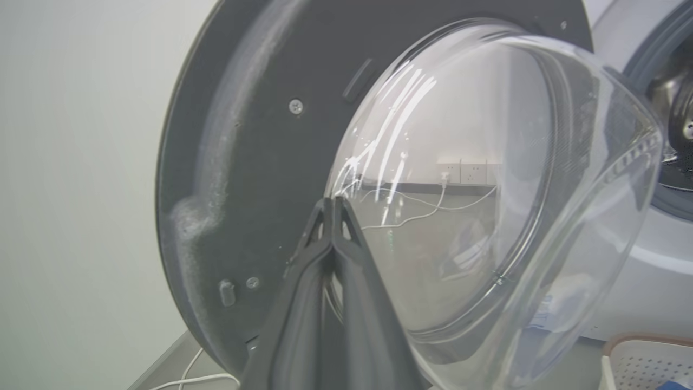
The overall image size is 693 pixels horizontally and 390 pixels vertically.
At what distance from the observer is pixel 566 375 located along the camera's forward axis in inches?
18.47

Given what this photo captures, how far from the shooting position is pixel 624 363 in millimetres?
390

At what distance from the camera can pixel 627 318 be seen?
439mm

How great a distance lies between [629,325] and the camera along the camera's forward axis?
0.442m

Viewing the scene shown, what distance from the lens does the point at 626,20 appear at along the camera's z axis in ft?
0.964

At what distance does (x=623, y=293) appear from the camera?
42.4 centimetres

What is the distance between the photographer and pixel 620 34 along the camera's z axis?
303 mm

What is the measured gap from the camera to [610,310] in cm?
45.0
